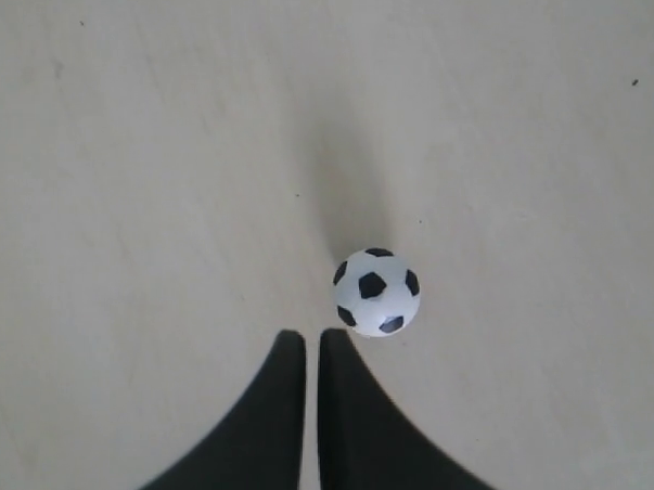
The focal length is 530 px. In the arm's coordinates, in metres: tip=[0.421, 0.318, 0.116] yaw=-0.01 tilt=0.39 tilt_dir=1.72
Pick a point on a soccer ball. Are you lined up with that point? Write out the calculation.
Soccer ball: at (376, 286)
Spot straight below the gripper: (325, 308)
Error right in the image: about 0.020 m
Error up in the image: about 0.012 m
Image right, in the arm's axes = (cos(yaw), sin(yaw)) = (cos(-0.01), sin(-0.01)) = (1.000, -0.010)
Image up, in the arm's axes = (-sin(yaw), cos(yaw)) = (0.010, 1.000)
Move = error right * image right + error up * image up = 0.020 * (1.000, -0.010) + 0.012 * (0.010, 1.000) = (0.020, 0.012) m
Target = tip + move = (0.421, 0.318) + (0.020, 0.012) = (0.441, 0.330) m
Length of the move = sqrt(0.020^2 + 0.012^2) = 0.023 m
Lined up (within 0.02 m)? 0.023 >= 0.02, so no
